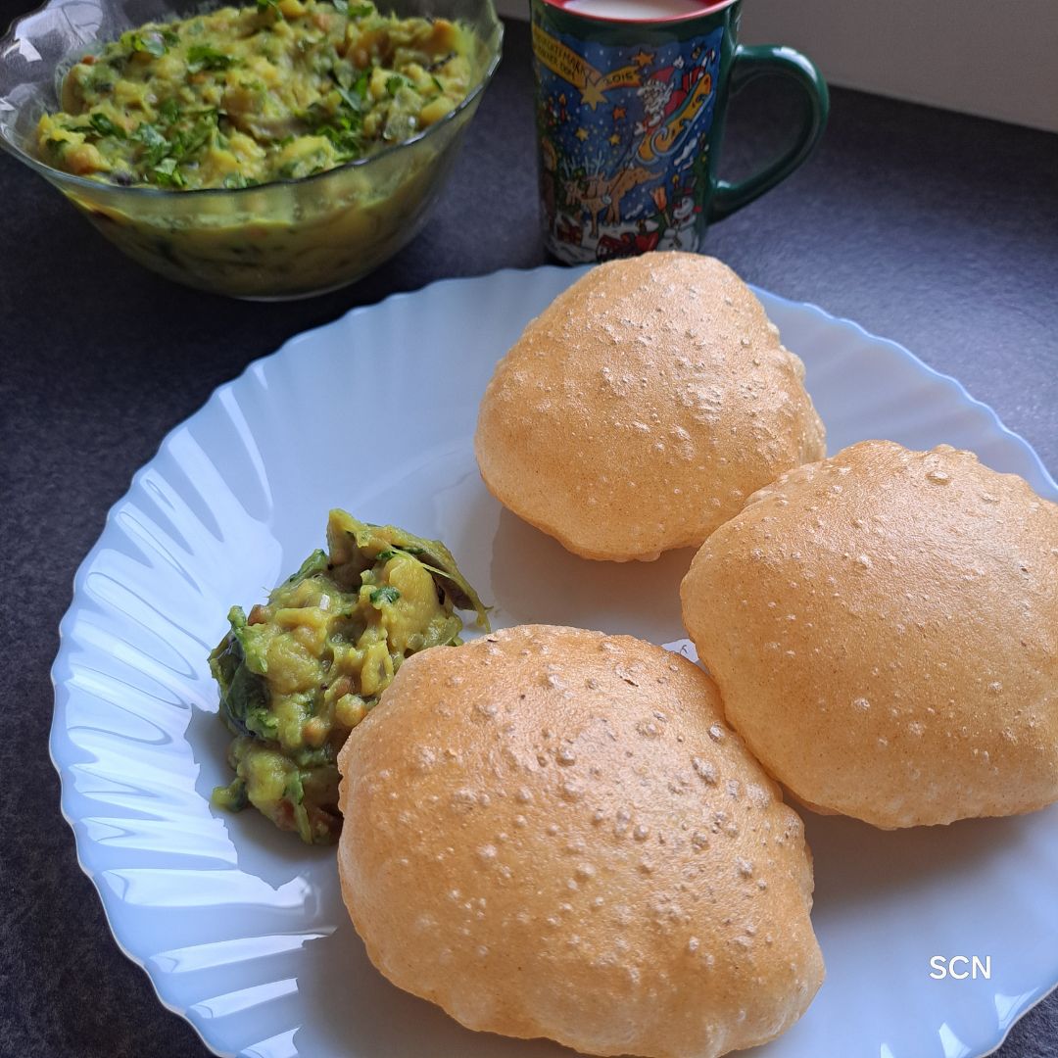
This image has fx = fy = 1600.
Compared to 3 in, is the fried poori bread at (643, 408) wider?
Yes.
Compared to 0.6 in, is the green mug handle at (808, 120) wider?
Yes.
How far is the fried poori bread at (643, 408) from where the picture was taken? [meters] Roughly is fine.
0.49 m.
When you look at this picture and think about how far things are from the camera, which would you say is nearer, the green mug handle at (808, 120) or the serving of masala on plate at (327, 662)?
The serving of masala on plate.
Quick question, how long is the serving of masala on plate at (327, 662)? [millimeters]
94 mm.
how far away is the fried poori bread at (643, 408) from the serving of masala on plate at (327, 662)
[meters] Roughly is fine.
0.12 m.
